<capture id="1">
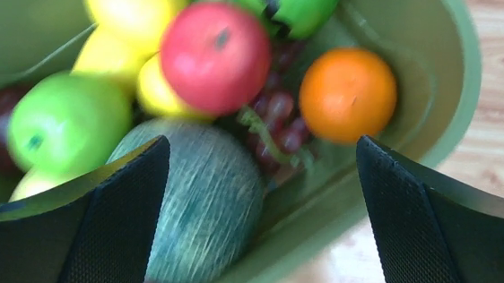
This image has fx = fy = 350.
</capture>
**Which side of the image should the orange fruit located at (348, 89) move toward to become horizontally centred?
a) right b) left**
b) left

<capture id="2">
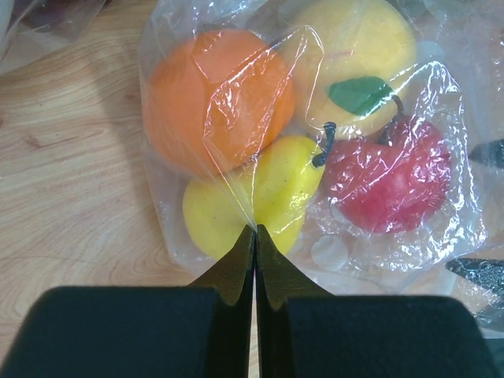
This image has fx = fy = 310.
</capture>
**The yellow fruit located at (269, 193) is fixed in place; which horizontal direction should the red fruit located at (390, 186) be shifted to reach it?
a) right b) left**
b) left

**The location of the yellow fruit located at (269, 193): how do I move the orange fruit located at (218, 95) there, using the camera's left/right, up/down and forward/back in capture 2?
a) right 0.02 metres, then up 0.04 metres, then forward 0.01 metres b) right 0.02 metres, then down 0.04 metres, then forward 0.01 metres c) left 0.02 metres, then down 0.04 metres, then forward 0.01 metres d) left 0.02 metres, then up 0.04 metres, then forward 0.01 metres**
b) right 0.02 metres, then down 0.04 metres, then forward 0.01 metres

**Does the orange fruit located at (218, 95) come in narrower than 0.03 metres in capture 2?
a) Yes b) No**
b) No

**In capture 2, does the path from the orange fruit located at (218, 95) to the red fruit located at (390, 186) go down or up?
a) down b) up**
a) down

